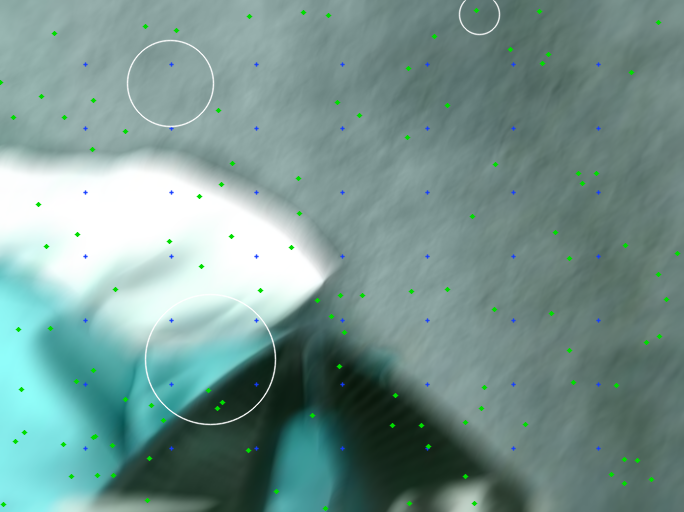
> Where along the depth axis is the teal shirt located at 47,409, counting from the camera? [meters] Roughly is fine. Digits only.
0.16
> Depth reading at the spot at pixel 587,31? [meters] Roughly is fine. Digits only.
0.21
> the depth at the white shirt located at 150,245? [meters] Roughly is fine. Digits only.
0.22
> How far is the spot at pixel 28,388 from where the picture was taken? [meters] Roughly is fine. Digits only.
0.16
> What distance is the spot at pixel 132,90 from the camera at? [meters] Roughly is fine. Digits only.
0.23
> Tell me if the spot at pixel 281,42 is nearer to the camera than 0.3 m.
Yes.
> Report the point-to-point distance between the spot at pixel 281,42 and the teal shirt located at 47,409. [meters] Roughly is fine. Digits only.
0.16
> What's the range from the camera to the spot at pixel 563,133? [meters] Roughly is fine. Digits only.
0.22
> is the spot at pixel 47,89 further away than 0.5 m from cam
No.
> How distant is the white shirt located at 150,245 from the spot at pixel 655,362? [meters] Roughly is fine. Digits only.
0.23
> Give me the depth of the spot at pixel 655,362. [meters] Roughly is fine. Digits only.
0.23
